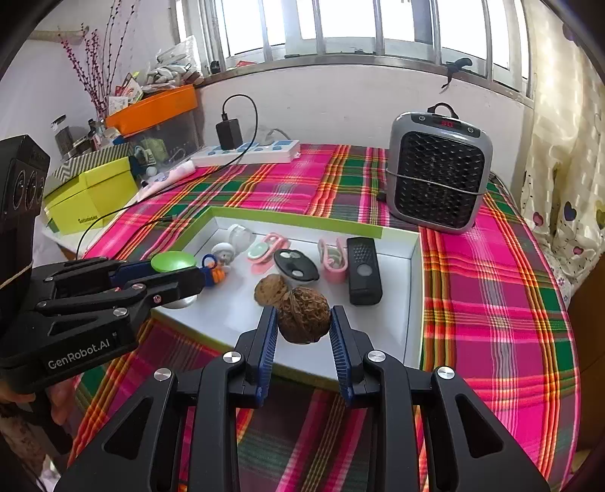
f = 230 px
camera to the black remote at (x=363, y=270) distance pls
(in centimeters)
18.9 cm.
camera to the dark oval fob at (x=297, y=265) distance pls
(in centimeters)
20.8 cm.
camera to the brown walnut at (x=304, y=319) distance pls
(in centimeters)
10.6 cm.
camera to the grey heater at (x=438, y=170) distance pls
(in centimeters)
19.7 cm.
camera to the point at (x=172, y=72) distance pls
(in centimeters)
37.4 cm.
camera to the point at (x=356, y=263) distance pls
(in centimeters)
19.6 cm.
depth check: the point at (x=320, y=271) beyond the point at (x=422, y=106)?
No.
